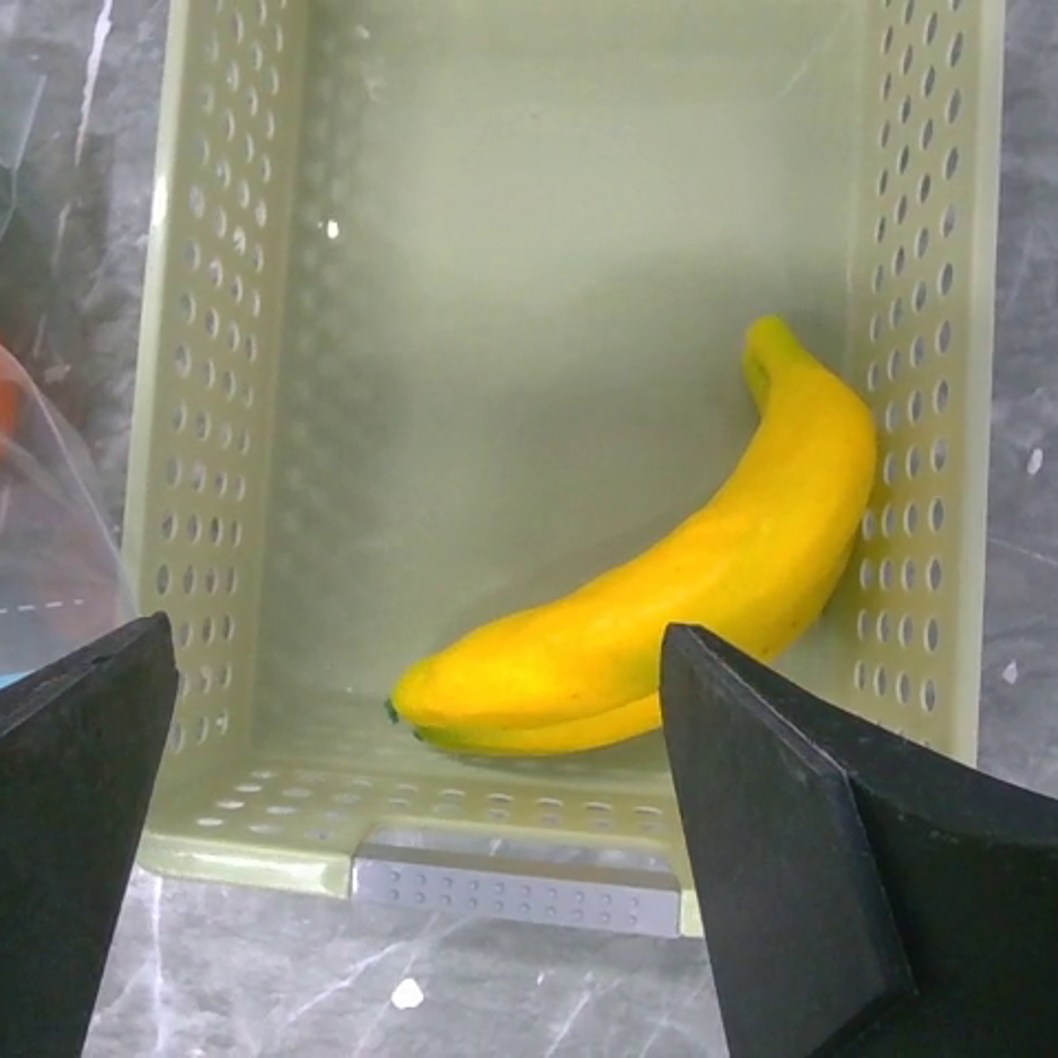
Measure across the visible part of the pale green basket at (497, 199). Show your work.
Real span ~ 20.8 cm
Opposite edges: (133, 441), (983, 473)
Span in pixels = sqrt((983 - 133)**2 + (473 - 441)**2) = 851 px
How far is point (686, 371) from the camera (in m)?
0.313
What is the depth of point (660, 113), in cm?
31.9
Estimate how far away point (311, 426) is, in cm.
32.5
